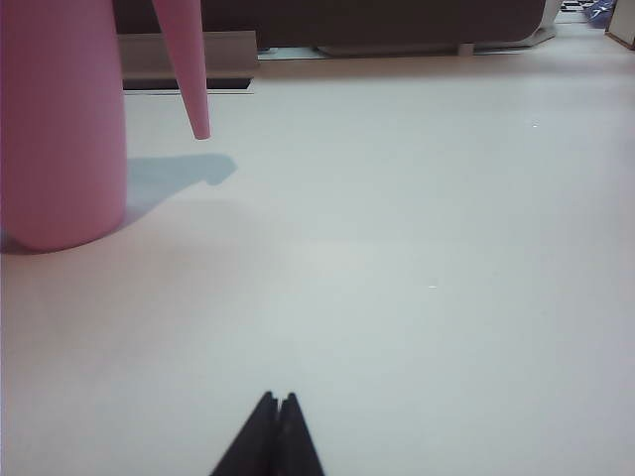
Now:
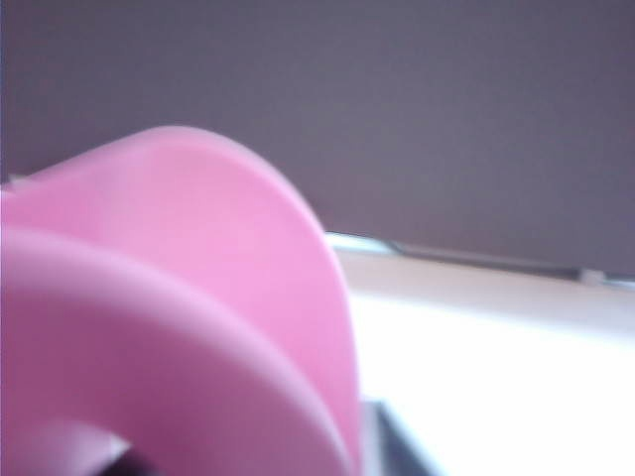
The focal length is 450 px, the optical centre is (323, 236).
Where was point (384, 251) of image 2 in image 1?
[316, 56]
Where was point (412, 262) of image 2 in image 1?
[335, 60]
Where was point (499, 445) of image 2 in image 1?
[373, 125]
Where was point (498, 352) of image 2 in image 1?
[385, 93]
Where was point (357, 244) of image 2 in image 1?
[294, 54]
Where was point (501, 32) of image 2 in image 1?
out of view
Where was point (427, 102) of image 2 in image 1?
out of view
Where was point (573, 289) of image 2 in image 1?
[451, 59]
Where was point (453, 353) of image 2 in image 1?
[356, 96]
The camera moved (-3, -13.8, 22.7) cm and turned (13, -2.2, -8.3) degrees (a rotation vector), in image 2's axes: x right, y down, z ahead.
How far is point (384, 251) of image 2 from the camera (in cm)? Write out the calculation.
In image 1: (316, 56)
Lens distortion: small
Without the rotation = (316, 56) rotated by (-13, 2.2, 8.3) degrees = (351, 168)
Parallax in y = 168 − 251 = -83 px
Pixels from centre = 168 − 236 = -68 px
Depth = (focal length × move down − pixels from centre × move ahead) / parallax = (450 × (-13.8) − (-68) × 22.7) / (-83) = (-6210 − (-1543.6)) / (-83) = -4666.4 / (-83) = 56.2 cm
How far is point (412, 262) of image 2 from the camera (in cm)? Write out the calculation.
In image 1: (335, 60)
Lens distortion: small
Without the rotation = (335, 60) rotated by (-13, 2.2, 8.3) degrees = (368, 174)
Parallax in y = 174 − 262 = -88 px
Pixels from centre = 174 − 236 = -62 px
Depth = (focal length × move down − pixels from centre × move ahead) / parallax = (450 × (-13.8) − (-62) × 22.7) / (-88) = (-6210 − (-1407.4)) / (-88) = -4802.6 / (-88) = 54.6 cm
